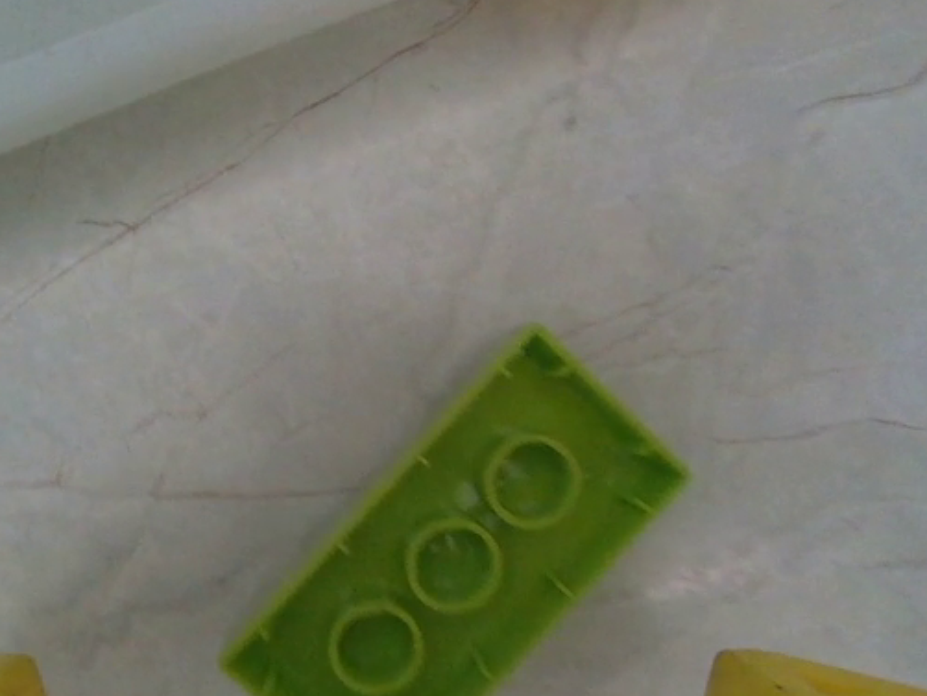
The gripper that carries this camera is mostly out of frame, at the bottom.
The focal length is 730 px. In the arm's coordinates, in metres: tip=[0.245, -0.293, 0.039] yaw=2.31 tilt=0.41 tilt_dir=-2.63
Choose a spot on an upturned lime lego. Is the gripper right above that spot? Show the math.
Upturned lime lego: pixel (462, 560)
Spot straight below the gripper: (367, 663)
Gap right in the image ≈ 0.014 m
Gap up in the image ≈ 0.013 m
Image right, in the arm's axes = (cos(yaw), sin(yaw)) = (cos(2.31), sin(2.31)) = (-0.674, 0.739)
Image up, in the arm's axes = (-sin(yaw), cos(yaw)) = (-0.739, -0.674)
Move = gap right × image right + gap up × image up = 0.014 × (-0.674, 0.739) + 0.013 × (-0.739, -0.674) = (-0.019, 0.002) m
Target = tip + move = (0.245, -0.293) + (-0.019, 0.002) = (0.226, -0.291) m
Distance to move = √((-0.019)² + 0.002²) = 0.019 m
Lined up (within 0.02 m)? 0.019 < 0.02, so yes
